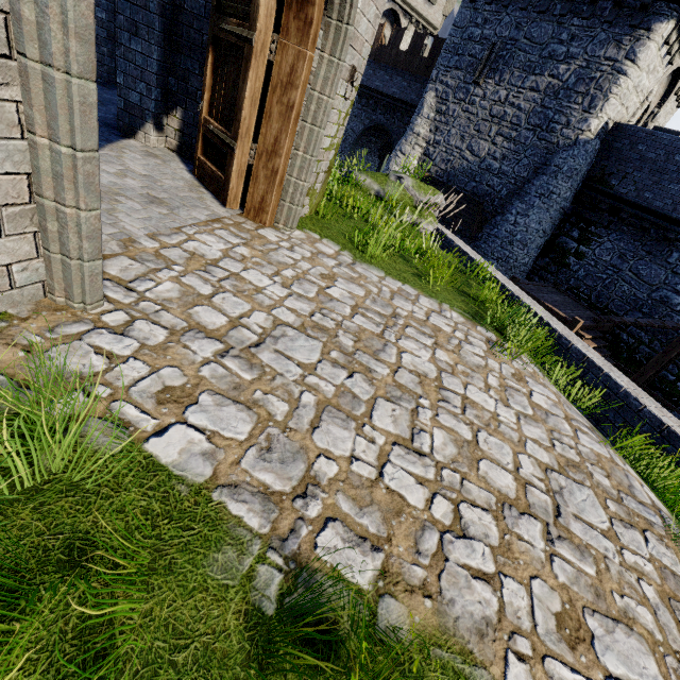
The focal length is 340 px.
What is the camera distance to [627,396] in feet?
17.8

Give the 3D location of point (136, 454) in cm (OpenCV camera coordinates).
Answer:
(-112, 63, 187)

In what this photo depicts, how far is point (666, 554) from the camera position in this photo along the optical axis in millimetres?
2754

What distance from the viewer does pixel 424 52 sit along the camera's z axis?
27.0 m

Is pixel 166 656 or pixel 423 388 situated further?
pixel 423 388

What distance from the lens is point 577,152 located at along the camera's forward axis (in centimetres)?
1526

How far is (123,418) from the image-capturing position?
200cm

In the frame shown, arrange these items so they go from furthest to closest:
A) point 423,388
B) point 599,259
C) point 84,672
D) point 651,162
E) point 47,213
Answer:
point 599,259, point 651,162, point 423,388, point 47,213, point 84,672

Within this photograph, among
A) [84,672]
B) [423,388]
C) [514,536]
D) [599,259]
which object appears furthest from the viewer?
[599,259]

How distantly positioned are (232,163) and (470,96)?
19143mm

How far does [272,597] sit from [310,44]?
17.2ft

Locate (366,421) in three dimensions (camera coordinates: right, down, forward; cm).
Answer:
(21, 65, 272)

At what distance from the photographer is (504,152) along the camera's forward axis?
687 inches

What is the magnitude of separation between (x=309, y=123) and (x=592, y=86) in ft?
55.9

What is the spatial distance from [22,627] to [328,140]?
611 cm

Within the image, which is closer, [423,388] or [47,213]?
[47,213]

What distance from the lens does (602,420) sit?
5.71 metres

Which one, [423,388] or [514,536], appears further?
[423,388]

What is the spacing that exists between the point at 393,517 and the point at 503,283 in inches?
283

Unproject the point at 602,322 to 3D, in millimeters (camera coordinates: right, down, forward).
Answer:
(10592, -706, 13695)

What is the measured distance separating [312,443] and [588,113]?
1971 centimetres

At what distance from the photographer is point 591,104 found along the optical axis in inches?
579

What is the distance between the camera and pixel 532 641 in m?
1.84
